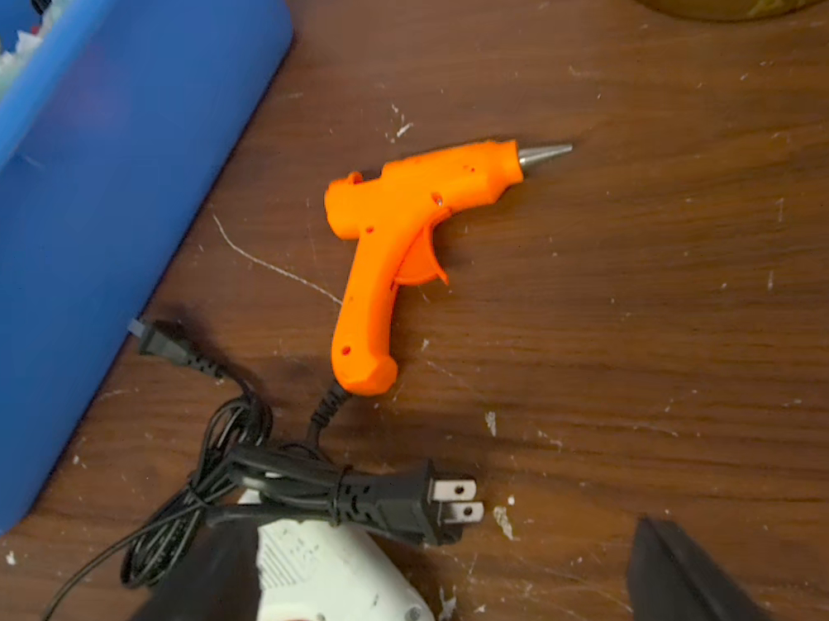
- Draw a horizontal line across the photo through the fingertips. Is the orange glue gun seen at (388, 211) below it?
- Nope.
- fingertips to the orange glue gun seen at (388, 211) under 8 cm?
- Nope.
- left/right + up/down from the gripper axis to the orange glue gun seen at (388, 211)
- Shift 2.3 cm to the left and 2.3 cm down.
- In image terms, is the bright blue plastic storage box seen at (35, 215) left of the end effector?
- Yep.
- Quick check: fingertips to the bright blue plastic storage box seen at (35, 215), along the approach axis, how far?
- About 16.6 cm, forward only.
